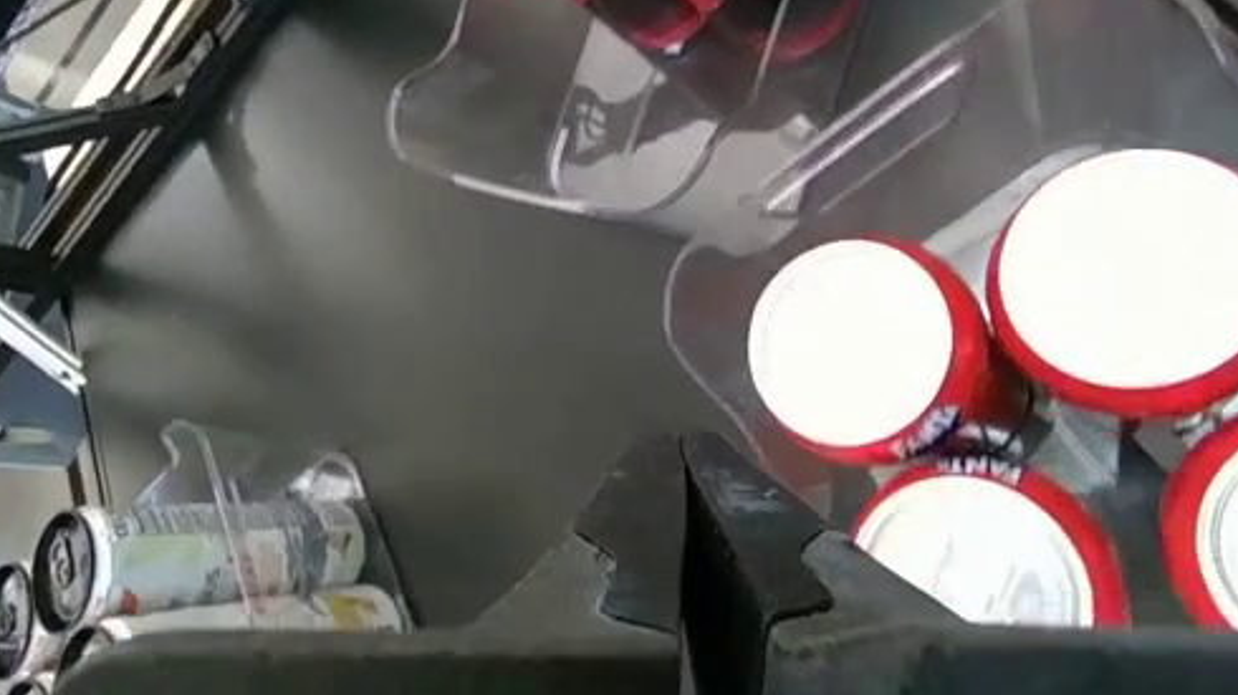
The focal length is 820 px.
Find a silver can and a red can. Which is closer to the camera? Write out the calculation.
Silver can: at (16, 648), depth ≈ 38.3 cm
Red can: at (883, 372), depth ≈ 20.9 cm
Comparison: 20.9 < 38.3
Closer: red can
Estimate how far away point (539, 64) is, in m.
0.476
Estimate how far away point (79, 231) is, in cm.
73.1
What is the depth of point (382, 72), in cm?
55.5
